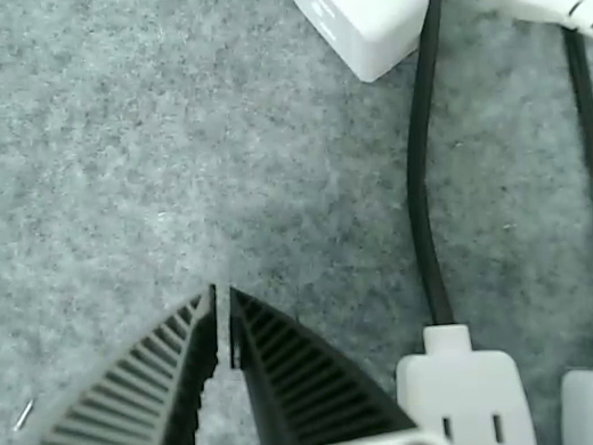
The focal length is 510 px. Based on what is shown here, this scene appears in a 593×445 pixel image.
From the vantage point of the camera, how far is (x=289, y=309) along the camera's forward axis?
151 mm

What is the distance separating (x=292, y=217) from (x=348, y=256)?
0.067 feet

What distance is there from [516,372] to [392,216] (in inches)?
2.05

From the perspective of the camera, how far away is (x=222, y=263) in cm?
15.5

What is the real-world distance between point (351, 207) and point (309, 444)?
0.279 feet

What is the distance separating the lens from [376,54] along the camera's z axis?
5.55 inches

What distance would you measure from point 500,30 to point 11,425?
0.622 feet

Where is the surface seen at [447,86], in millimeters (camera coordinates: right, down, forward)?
(45, -41, 158)

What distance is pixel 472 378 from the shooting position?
128 mm

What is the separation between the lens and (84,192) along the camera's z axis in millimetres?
161

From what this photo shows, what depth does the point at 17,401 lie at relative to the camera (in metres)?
0.15

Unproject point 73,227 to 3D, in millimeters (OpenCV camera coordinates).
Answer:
(-70, 2, 160)

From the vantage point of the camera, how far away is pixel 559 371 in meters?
0.14

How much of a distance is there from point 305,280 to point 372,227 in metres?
0.03

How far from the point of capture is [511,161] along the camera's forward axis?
0.502ft

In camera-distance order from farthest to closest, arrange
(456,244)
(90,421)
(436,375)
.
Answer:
(456,244), (436,375), (90,421)

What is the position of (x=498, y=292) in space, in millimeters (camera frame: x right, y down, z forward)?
(57, 20, 148)

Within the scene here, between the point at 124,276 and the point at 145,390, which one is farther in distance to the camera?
the point at 124,276

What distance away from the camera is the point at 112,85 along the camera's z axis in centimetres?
16.6

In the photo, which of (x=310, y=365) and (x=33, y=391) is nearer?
(x=310, y=365)

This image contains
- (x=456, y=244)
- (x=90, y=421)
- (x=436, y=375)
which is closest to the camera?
(x=90, y=421)

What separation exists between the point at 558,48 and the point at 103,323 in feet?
0.52
